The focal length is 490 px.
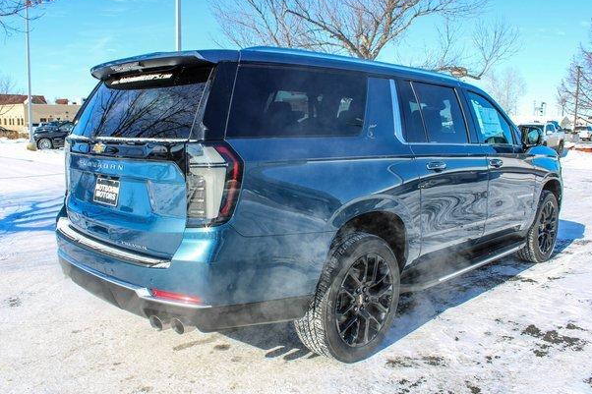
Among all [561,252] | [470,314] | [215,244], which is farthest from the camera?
[561,252]

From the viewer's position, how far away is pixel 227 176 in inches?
93.4

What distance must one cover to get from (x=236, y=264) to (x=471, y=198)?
235 cm

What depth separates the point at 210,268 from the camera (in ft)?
7.74

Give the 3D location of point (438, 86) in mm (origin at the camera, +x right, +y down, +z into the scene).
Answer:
(1158, -897, 3960)

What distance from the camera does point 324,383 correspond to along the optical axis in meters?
2.80

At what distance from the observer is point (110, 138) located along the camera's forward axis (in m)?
2.85

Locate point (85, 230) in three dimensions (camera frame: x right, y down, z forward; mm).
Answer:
(-1305, 207, 3024)

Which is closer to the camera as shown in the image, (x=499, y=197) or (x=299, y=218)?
(x=299, y=218)

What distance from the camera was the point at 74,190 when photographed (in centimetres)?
320

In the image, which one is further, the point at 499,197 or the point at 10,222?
the point at 10,222

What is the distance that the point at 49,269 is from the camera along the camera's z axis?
190 inches

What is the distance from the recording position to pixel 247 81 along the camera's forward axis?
2603 mm

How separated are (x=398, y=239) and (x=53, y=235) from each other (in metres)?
4.72

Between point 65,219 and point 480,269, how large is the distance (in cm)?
401

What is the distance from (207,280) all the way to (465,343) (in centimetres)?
195

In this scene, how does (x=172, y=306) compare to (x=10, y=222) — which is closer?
(x=172, y=306)

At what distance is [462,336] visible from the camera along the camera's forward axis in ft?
11.3

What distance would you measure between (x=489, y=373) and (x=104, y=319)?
2.69 metres

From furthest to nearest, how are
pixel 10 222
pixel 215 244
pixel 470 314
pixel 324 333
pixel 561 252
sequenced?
pixel 10 222
pixel 561 252
pixel 470 314
pixel 324 333
pixel 215 244

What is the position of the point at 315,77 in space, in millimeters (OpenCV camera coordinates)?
(116, -727, 2950)

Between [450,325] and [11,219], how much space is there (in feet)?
20.9

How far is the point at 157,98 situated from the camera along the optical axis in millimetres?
2725
